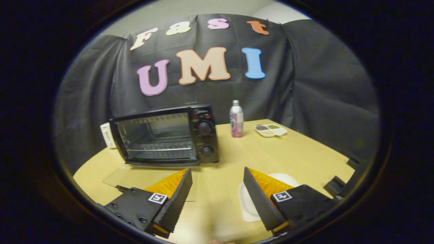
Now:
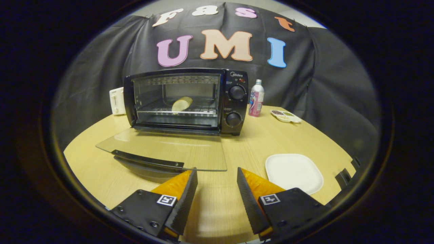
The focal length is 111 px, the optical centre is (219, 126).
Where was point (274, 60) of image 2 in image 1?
[252, 72]
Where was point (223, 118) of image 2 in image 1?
[199, 152]
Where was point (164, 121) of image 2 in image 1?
[151, 156]
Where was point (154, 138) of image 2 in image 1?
[146, 172]
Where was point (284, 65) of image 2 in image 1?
[263, 75]
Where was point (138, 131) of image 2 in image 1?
[132, 165]
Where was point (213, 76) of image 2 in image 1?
[183, 113]
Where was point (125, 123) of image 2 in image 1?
[119, 157]
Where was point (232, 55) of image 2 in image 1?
[210, 76]
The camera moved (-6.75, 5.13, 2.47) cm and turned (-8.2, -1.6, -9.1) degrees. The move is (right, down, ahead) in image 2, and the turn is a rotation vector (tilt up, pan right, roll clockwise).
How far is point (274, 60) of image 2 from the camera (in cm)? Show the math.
Same point in image 1: (252, 72)
Lens distortion: too large to triangulate
Estimated depth ≈ 58.2 cm
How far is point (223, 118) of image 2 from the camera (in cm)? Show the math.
Same point in image 1: (199, 152)
Lens distortion: too large to triangulate
Estimated depth ≈ 28.1 cm
